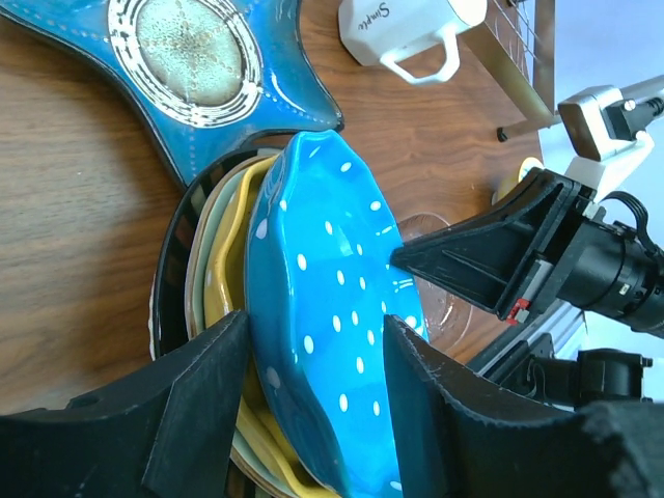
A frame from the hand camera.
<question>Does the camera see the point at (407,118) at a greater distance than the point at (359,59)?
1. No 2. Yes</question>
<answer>2. Yes</answer>
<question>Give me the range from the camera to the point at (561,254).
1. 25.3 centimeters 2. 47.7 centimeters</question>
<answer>1. 25.3 centimeters</answer>
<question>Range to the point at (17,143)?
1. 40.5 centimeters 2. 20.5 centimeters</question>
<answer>2. 20.5 centimeters</answer>
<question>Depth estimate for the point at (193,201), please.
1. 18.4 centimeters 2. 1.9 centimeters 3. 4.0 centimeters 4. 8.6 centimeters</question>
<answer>1. 18.4 centimeters</answer>
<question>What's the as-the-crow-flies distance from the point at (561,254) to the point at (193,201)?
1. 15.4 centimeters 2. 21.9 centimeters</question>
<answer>2. 21.9 centimeters</answer>
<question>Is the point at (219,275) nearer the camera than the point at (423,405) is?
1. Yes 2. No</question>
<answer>2. No</answer>
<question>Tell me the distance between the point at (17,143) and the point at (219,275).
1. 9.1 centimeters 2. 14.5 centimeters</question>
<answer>2. 14.5 centimeters</answer>
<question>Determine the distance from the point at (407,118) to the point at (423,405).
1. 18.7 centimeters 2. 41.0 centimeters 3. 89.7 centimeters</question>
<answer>2. 41.0 centimeters</answer>
